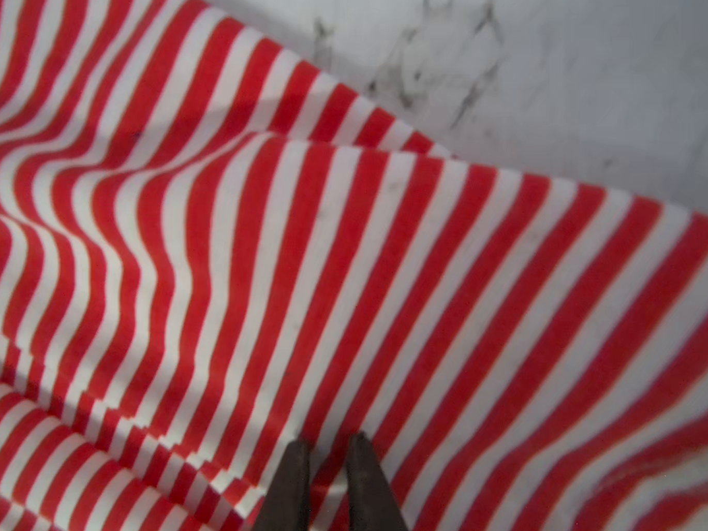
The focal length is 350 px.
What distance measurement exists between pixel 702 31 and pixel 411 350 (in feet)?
0.28

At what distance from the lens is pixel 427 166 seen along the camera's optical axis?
0.279 feet

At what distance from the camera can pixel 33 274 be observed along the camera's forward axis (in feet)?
0.32

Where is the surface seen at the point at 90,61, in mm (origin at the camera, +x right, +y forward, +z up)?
(-70, 86, 51)

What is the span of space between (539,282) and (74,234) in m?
0.12

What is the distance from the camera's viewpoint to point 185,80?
3.31 inches

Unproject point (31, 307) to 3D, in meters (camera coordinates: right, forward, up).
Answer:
(-0.100, 0.100, -0.012)

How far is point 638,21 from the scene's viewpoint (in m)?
0.07

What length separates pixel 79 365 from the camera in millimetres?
102

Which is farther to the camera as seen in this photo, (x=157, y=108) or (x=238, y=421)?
(x=238, y=421)

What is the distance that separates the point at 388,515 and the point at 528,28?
0.308 ft

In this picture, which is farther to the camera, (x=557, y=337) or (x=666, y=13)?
(x=557, y=337)

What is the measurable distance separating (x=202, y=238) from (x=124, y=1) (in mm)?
59

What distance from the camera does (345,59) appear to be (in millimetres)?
79

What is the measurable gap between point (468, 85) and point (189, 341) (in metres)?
0.10

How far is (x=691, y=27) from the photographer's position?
0.07 metres

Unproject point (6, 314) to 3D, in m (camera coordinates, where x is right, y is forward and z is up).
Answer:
(-0.108, 0.100, -0.014)

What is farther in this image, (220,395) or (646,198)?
(220,395)

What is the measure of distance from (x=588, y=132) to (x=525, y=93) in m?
0.01

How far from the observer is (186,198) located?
0.08 metres

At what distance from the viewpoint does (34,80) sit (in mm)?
87
